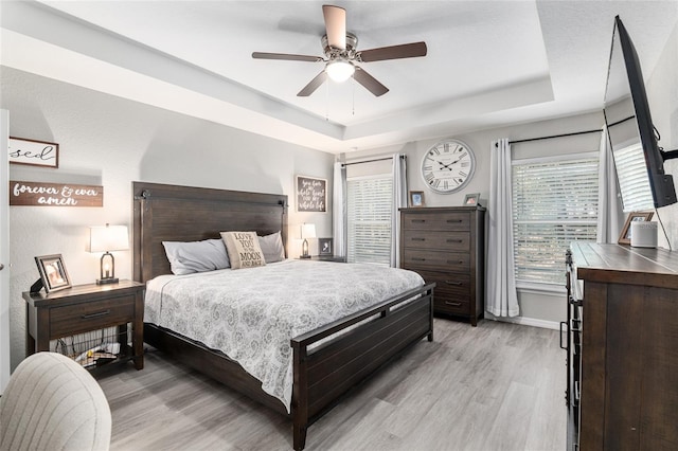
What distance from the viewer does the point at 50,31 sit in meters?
2.30

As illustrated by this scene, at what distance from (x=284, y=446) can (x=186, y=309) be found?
4.37ft

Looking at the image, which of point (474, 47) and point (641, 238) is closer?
point (641, 238)

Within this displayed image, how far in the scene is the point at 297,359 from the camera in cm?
183

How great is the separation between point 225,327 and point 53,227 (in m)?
1.90

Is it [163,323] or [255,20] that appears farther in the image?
[163,323]

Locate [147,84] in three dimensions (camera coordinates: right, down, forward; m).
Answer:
(-1.73, -1.28, 2.94)

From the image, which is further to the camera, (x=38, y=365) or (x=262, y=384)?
(x=262, y=384)

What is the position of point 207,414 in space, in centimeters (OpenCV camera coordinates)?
(-89, 127, 218)

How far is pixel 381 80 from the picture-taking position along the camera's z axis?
11.2 feet

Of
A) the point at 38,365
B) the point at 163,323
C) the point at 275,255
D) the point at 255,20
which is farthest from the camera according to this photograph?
the point at 275,255

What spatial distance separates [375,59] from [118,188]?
8.94 ft

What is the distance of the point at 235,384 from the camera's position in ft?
7.38

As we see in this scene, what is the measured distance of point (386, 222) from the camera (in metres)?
5.30

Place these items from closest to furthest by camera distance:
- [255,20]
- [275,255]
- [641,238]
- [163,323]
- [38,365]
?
[38,365] < [641,238] < [255,20] < [163,323] < [275,255]

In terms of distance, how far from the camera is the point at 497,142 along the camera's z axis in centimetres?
413

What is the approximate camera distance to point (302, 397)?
1.85m

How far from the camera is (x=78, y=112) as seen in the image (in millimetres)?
2949

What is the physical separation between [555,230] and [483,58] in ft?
7.37

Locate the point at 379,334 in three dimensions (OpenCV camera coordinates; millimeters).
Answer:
(329, 876, 2617)

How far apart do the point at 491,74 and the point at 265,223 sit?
3248 millimetres

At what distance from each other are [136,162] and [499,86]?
392 centimetres

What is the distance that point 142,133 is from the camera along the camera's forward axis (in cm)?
338
